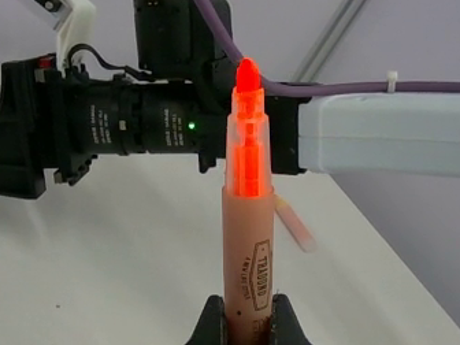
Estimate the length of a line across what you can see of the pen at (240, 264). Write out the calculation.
Real span ≈ 1.0 cm
Edge pixels: (223, 264), (271, 264)
Apparent span = 271 - 223 = 48 px
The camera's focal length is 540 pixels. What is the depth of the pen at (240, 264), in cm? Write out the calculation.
Distance from the camera = focal length × real span / apparent span = 540 × 1.0 / 48 = 11.2 cm
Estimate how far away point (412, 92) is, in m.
0.371
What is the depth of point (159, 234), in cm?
57.6
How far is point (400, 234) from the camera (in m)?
0.914
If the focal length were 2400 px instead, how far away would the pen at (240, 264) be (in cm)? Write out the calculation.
Distance from the camera = focal length × real span / apparent span = 2400 × 1.0 / 48 = 50.0 cm
